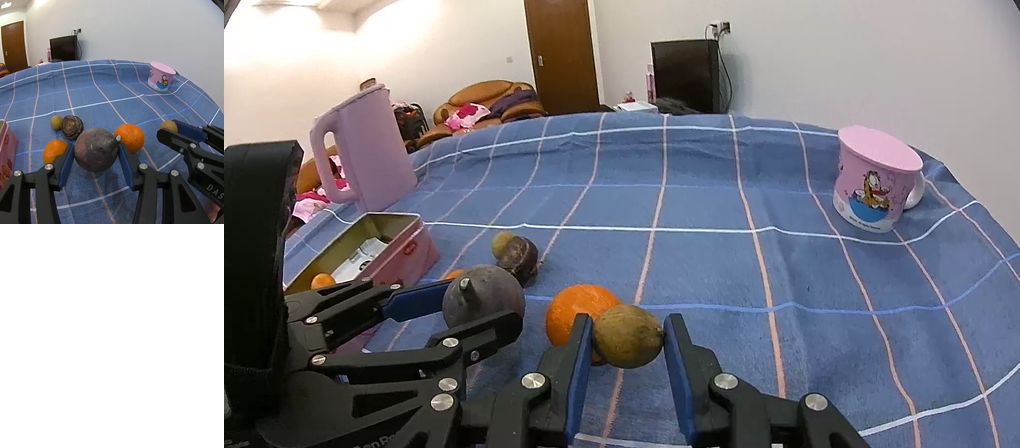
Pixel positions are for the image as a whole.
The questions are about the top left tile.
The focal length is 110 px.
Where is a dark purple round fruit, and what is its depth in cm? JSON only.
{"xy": [96, 152], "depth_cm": 9.6}
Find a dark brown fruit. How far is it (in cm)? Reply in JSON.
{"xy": [72, 126], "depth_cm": 16.6}
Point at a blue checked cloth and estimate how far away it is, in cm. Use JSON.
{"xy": [91, 95], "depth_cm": 28.0}
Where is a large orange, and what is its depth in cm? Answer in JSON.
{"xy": [130, 137], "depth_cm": 14.0}
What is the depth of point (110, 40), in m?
1.029
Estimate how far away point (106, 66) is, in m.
0.351
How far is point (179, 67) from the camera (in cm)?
67.8
